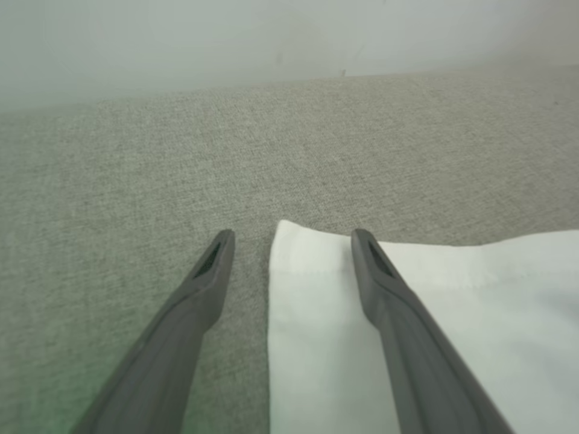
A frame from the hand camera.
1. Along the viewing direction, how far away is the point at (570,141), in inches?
7.7
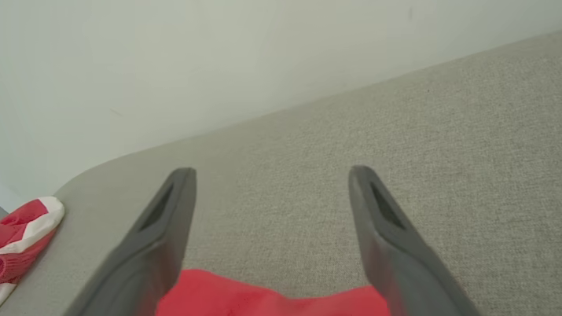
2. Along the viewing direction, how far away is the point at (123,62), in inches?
25.3
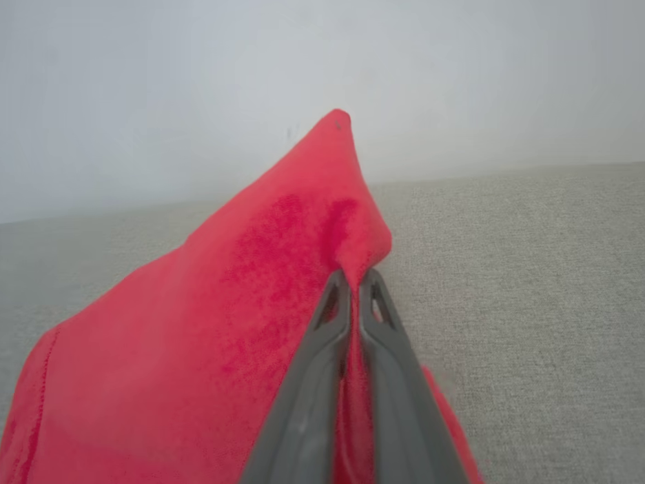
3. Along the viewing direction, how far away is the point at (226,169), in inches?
19.5
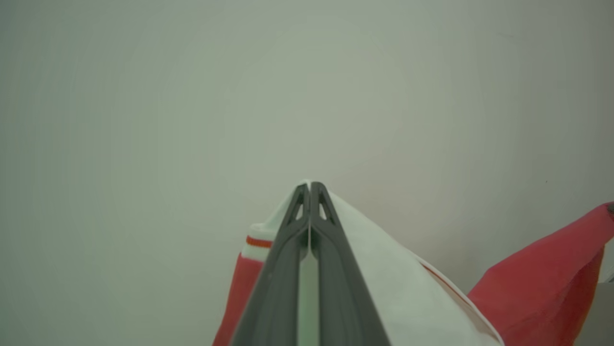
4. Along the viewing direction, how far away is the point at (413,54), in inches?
15.5
